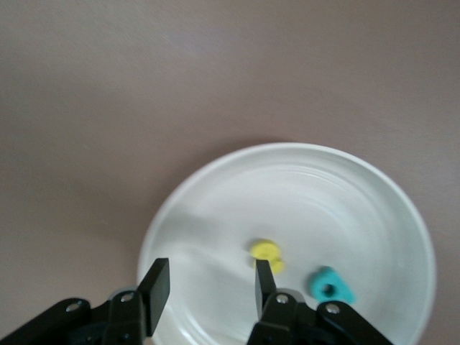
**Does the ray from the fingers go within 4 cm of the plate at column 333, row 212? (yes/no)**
no

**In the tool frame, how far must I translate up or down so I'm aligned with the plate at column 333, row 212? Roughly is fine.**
3 cm up

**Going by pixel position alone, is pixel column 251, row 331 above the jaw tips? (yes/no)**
no

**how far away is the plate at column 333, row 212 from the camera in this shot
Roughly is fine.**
~20 cm

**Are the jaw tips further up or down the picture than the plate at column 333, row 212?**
down

